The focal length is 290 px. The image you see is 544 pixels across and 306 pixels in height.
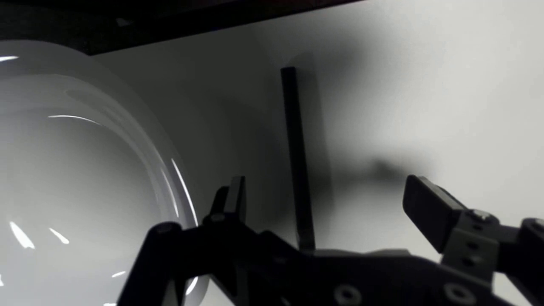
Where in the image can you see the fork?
[297, 153]

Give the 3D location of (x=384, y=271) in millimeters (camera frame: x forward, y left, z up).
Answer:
(82, -33, -33)

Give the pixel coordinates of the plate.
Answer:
(80, 178)

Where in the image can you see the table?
[480,106]

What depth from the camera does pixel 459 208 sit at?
0.393 feet

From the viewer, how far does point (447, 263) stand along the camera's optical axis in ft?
0.28

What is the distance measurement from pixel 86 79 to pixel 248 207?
0.14 meters

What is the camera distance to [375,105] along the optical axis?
18.3 centimetres

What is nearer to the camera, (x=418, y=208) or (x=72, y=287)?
(x=418, y=208)

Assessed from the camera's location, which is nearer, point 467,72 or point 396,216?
point 467,72

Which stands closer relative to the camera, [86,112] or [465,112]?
[465,112]

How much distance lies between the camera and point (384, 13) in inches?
6.52

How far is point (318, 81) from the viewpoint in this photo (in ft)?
0.60

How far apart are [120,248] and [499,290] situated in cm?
29.1

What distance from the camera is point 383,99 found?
18.1 cm

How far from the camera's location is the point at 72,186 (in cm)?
22.7

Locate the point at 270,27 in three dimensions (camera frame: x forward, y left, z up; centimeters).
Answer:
(17.5, -0.2, 7.5)

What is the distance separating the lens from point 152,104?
7.84 inches

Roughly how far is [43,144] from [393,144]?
251 mm

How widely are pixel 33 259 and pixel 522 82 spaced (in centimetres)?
38.0
